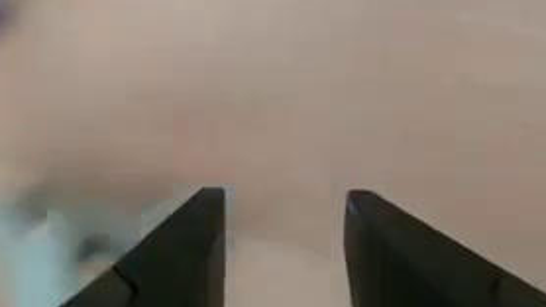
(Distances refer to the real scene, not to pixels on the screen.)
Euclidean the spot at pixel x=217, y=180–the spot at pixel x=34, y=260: 55 millimeters
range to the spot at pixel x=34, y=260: 166 millimeters
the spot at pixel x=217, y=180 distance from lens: 153 millimeters
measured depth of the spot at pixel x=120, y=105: 152 millimeters
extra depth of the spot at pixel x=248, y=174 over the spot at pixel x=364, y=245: 55 millimeters
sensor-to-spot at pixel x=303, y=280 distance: 155 millimeters
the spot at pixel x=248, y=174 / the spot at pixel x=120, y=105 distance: 35 millimeters
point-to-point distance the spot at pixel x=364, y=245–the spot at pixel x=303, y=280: 61 millimeters
